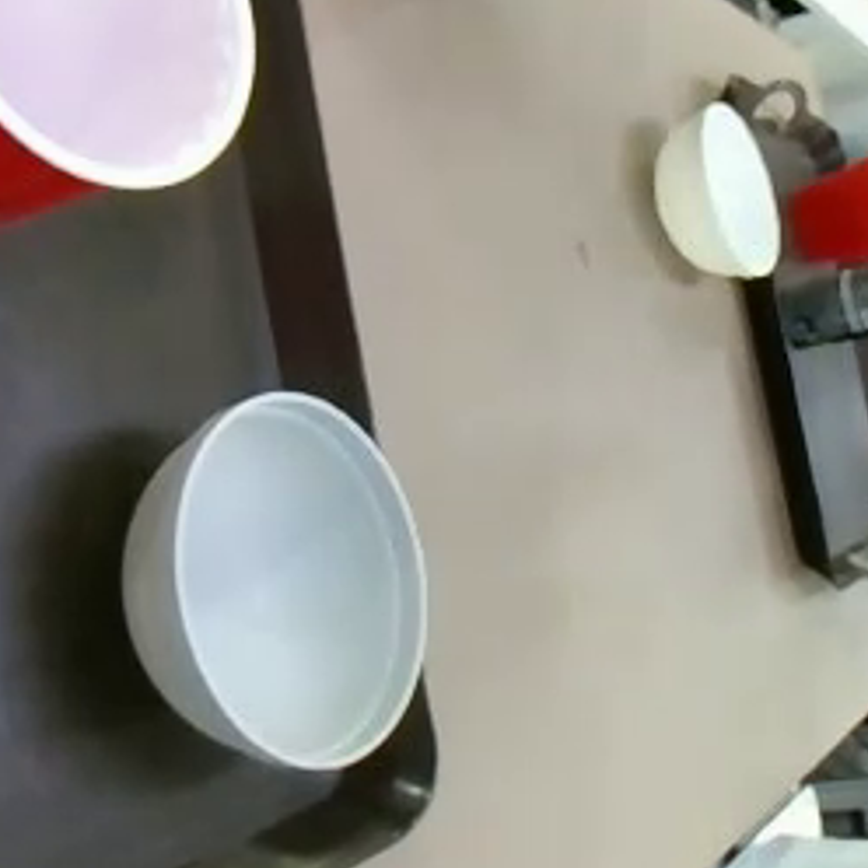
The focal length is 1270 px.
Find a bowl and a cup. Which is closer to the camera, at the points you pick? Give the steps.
Bowl: pixel (278, 575), depth: about 42.3 cm
Cup: pixel (22, 12), depth: about 29.6 cm
Depths: 29.6 < 42.3
Closer to the camera: cup
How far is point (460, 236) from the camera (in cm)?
61.5
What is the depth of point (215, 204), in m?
0.454
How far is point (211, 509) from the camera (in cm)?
40.2
